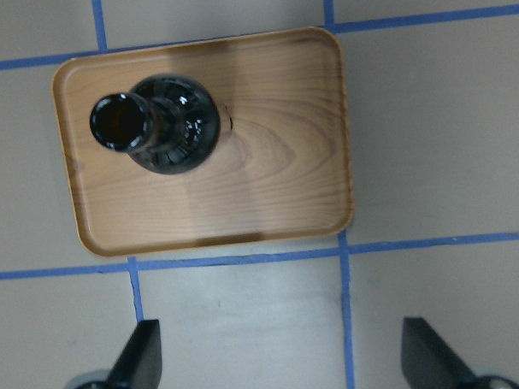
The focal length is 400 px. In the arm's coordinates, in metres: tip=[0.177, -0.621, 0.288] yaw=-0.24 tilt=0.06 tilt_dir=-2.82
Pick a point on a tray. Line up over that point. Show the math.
Tray: pixel (274, 182)
Going straight down, the gripper lands at: (271, 202)
Gap right in the image ≈ 0.004 m
Gap up in the image ≈ 0.023 m
Image right, in the arm's axes = (cos(yaw), sin(yaw)) = (cos(-0.24), sin(-0.24)) = (0.971, -0.238)
Image up, in the arm's axes = (-sin(yaw), cos(yaw)) = (0.238, 0.971)
Move = gap right * image right + gap up * image up = 0.004 * (0.971, -0.238) + 0.023 * (0.238, 0.971) = (0.009, 0.021) m
New position = tip + move = (0.177, -0.621) + (0.009, 0.021) = (0.186, -0.600) m
Length of the move = sqrt(0.009^2 + 0.021^2) = 0.023 m
Already lined up (within 0.02 m)? 0.023 >= 0.02, so no
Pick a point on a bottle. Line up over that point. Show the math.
Bottle: pixel (168, 124)
Going straight down, the gripper lands at: (271, 202)
Gap right in the image ≈ -0.060 m
Gap up in the image ≈ 0.083 m
Image right, in the arm's axes = (cos(yaw), sin(yaw)) = (cos(-0.24), sin(-0.24)) = (0.971, -0.238)
Image up, in the arm's axes = (-sin(yaw), cos(yaw)) = (0.238, 0.971)
Move = gap right * image right + gap up * image up = -0.060 * (0.971, -0.238) + 0.083 * (0.238, 0.971) = (-0.039, 0.095) m
New position = tip + move = (0.177, -0.621) + (-0.039, 0.095) = (0.138, -0.526) m
Length of the move = sqrt((-0.039)^2 + 0.095^2) = 0.103 m
Already lined up (within 0.02 m)? 0.103 >= 0.02, so no
